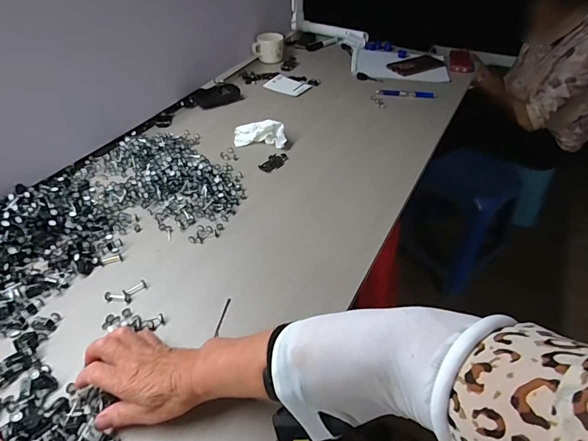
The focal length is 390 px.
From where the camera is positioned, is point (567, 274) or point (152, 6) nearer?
point (152, 6)

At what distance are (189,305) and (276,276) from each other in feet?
0.41

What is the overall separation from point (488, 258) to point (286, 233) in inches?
44.42

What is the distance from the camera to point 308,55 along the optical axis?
1.13 metres

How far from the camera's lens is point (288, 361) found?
320 millimetres

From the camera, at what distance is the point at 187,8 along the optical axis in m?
1.25

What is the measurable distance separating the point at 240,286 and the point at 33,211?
0.34 m

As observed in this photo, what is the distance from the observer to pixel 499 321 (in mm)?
245

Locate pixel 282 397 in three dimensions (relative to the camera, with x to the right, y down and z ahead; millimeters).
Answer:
(-10, 147, 321)

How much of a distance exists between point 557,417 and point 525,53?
1539mm

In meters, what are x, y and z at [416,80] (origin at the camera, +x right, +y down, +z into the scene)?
(0.316, -0.361, 1.001)

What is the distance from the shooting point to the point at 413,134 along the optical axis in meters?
0.81

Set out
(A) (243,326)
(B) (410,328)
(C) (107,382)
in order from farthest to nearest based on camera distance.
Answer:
(A) (243,326)
(C) (107,382)
(B) (410,328)

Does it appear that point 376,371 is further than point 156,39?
No

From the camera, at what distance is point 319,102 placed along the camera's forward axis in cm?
93.2

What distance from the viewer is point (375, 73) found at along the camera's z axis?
40.56 inches

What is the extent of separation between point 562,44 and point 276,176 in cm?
107.7

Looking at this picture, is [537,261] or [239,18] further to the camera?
[537,261]

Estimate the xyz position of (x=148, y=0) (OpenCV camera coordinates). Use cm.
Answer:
(-45.6, -68.8, 121.6)

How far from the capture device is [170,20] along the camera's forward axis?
1.26 metres

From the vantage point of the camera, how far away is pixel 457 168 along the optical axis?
1323 mm

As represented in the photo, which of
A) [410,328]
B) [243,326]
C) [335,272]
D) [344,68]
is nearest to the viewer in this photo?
[410,328]

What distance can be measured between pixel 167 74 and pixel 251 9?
0.35 m
